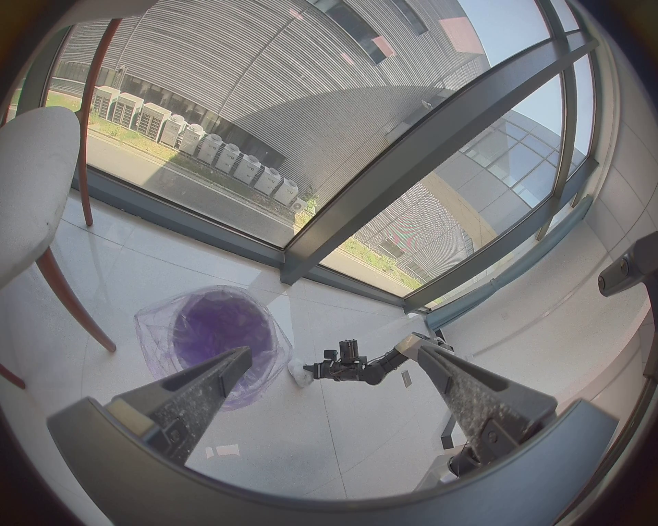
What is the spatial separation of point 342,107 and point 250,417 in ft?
3.160

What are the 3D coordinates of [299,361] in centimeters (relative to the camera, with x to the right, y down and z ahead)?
(-11.2, 35.9, 60.4)

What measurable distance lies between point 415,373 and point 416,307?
2.050 ft

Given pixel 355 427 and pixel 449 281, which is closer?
pixel 355 427

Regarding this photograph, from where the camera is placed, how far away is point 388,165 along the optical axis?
19.63 inches

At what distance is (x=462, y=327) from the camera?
180.4 centimetres

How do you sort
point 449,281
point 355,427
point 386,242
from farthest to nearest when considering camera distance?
point 449,281, point 386,242, point 355,427

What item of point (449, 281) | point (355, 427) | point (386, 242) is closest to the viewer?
point (355, 427)

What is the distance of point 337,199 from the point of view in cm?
63.2

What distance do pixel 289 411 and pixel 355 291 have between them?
81.4 cm

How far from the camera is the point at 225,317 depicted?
356 mm

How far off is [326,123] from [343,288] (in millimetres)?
870

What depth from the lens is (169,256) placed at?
1.559ft

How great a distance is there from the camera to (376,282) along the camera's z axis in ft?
4.180

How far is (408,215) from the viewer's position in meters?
0.840

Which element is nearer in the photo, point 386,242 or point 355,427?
point 355,427

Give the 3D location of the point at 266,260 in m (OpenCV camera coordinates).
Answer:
(-0.277, -0.016, 0.759)

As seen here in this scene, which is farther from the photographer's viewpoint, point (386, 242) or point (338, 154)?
point (386, 242)

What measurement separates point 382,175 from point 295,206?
35.6 centimetres

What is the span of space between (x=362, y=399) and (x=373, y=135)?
1.076 m

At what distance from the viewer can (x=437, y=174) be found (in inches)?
26.21

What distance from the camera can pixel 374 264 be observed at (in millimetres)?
1099

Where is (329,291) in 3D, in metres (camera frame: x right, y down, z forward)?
(-0.004, 0.160, 1.005)
